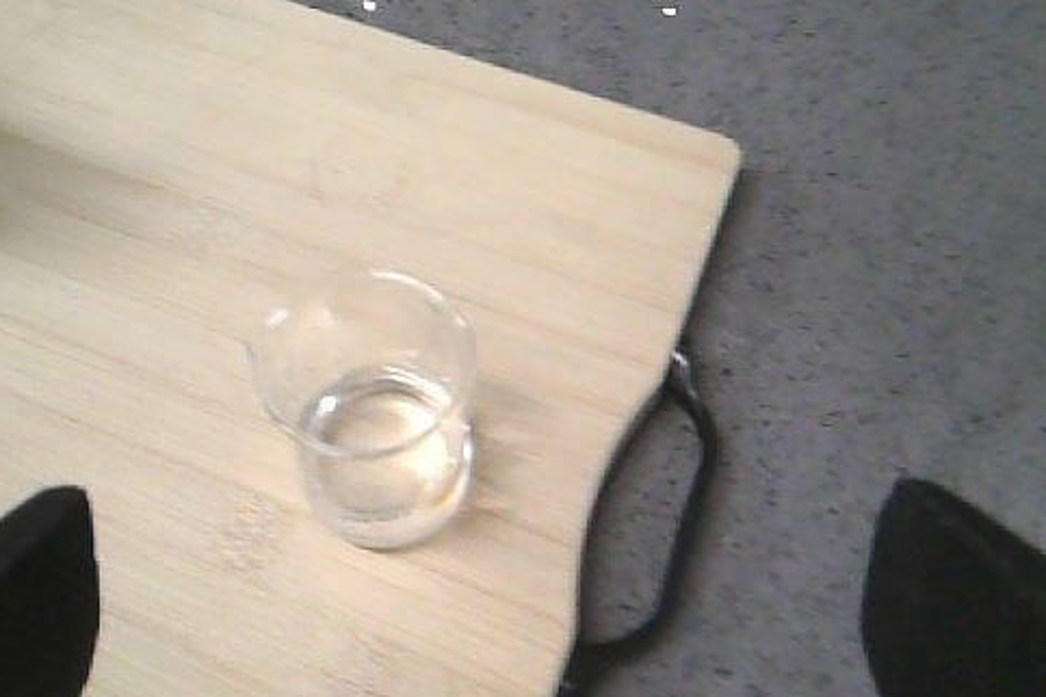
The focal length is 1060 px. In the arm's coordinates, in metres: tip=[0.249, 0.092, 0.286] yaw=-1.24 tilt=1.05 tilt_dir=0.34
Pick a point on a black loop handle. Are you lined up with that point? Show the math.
Black loop handle: at (592, 656)
Where the gripper would land if it went straight down: below the image
Offset right in the image: about 0.019 m
Offset up in the image: about 0.043 m
Image right, in the arm's axes = (cos(yaw), sin(yaw)) = (cos(-1.24), sin(-1.24)) = (0.325, -0.946)
Image up, in the arm's axes = (-sin(yaw), cos(yaw)) = (0.946, 0.325)
Move = offset right * image right + offset up * image up = 0.019 * (0.325, -0.946) + 0.043 * (0.946, 0.325) = (0.047, -0.004) m
New position = tip + move = (0.249, 0.092) + (0.047, -0.004) = (0.296, 0.088) m
Distance to move = sqrt(0.047^2 + (-0.004)^2) = 0.047 m
Lined up (within 0.02 m)? 0.047 >= 0.02, so no
